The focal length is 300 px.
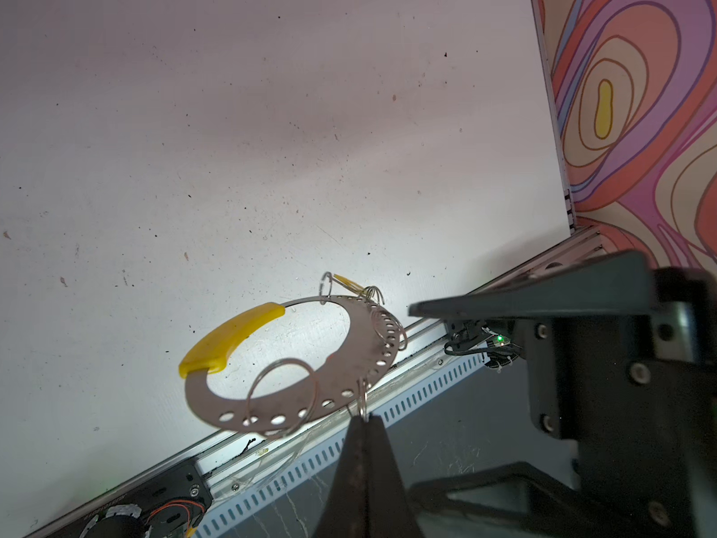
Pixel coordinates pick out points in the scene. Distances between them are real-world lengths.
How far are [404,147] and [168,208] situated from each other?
33.4 centimetres

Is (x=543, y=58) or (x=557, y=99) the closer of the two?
(x=543, y=58)

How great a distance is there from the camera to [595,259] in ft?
0.337

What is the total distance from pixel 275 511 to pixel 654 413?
0.496 m

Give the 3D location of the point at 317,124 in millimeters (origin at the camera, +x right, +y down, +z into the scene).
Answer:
(-57, -187, 417)

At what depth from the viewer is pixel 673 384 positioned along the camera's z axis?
0.092 meters

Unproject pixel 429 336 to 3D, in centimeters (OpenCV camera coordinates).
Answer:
(12.0, 10.6, 50.8)

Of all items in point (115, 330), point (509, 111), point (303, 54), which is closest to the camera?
point (115, 330)

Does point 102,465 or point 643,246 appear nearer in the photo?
point 102,465

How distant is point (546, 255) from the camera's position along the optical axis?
586 millimetres

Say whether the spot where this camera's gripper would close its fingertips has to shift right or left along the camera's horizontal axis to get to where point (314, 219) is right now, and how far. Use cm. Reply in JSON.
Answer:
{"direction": "left", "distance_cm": 6.3}

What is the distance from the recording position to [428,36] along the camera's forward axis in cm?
46.0

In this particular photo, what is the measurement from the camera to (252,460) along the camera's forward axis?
426 millimetres

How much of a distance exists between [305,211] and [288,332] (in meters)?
0.161

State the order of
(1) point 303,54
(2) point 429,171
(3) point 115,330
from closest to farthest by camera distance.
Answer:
(3) point 115,330
(1) point 303,54
(2) point 429,171

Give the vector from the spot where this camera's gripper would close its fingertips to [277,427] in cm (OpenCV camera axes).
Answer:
(-2.6, -0.3, 0.0)

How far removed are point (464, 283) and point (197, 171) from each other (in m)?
0.436

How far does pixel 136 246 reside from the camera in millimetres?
360

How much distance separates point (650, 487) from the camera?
98 millimetres

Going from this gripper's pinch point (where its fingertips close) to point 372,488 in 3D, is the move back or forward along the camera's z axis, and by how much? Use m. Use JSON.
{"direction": "back", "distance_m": 0.028}

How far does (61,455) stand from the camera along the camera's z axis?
1.163 feet

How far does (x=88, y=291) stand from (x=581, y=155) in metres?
0.846

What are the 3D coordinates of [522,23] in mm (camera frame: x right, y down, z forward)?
(288, -403, 517)

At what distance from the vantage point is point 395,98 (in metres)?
0.451

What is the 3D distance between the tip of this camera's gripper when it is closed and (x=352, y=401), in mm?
15

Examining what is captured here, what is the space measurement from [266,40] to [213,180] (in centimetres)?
18.2

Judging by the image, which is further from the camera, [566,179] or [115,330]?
[566,179]
